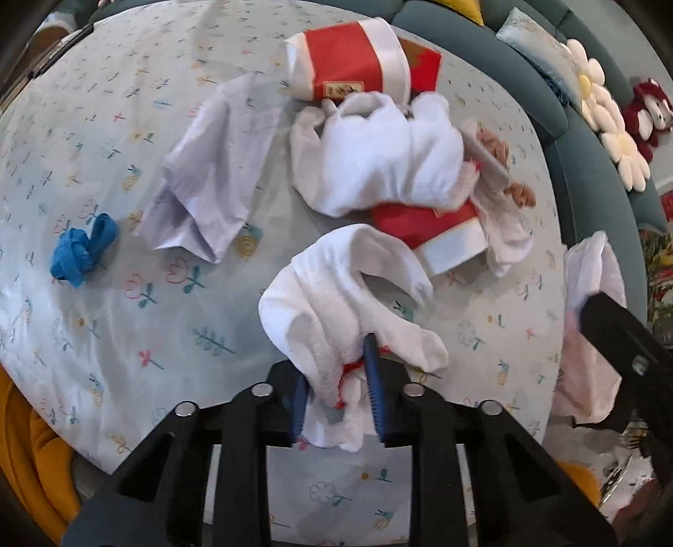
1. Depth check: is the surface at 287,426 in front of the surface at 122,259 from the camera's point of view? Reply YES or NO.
YES
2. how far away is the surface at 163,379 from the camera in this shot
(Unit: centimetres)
10.6
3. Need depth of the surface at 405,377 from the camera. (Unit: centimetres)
8.5
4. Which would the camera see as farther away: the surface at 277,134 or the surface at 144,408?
surface at 277,134
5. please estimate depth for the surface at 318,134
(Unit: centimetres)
16.2
